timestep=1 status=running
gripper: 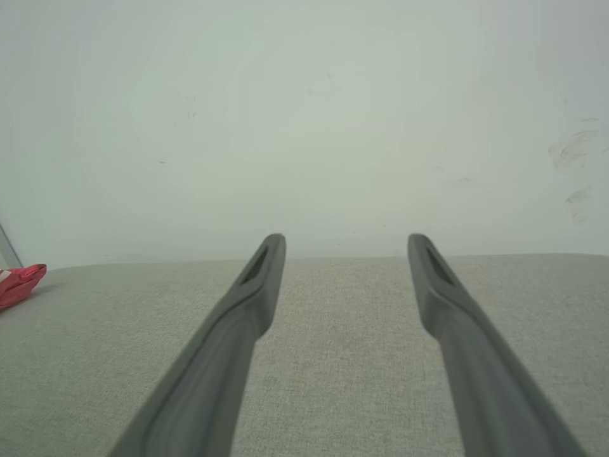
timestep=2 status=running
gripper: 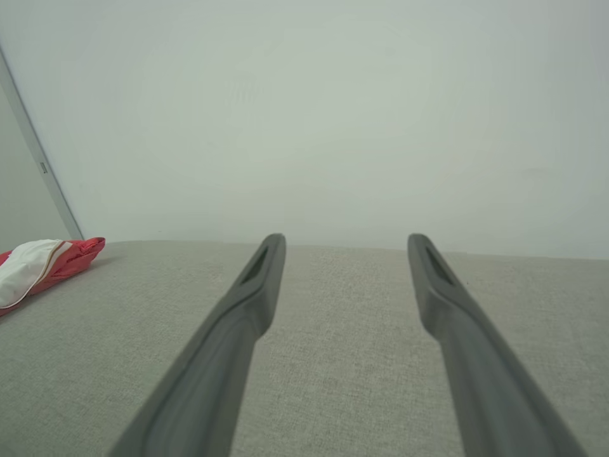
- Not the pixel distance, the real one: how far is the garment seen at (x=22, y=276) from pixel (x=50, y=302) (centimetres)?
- The distance is about 5.8 centimeters.
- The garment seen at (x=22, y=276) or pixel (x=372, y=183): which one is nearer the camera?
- The garment seen at (x=22, y=276) is the nearer one.
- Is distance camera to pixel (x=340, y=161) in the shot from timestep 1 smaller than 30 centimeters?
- No.
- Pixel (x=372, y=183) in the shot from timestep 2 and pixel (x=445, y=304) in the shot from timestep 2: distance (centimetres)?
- 56.3 centimeters or so.
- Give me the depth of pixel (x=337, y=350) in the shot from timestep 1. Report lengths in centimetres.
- About 30.0 centimeters from the camera.
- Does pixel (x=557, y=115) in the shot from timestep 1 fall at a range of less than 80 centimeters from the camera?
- Yes.
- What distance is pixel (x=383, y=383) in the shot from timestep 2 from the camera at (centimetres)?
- It's about 24.2 centimeters away.
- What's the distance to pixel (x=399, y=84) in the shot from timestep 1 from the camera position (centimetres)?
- Somewhere near 54.3 centimeters.
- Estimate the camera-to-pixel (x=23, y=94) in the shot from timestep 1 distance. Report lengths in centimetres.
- Roughly 77.4 centimeters from the viewpoint.
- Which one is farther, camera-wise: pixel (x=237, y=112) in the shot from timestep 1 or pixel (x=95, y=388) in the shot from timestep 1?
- Probably pixel (x=237, y=112) in the shot from timestep 1.
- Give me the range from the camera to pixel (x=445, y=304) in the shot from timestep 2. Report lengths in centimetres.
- Somewhere near 7.4 centimeters.
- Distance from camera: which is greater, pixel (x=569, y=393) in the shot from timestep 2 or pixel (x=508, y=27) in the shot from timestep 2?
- Pixel (x=508, y=27) in the shot from timestep 2.
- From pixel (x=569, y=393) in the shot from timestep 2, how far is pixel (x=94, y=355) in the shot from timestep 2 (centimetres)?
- Roughly 43.6 centimeters.
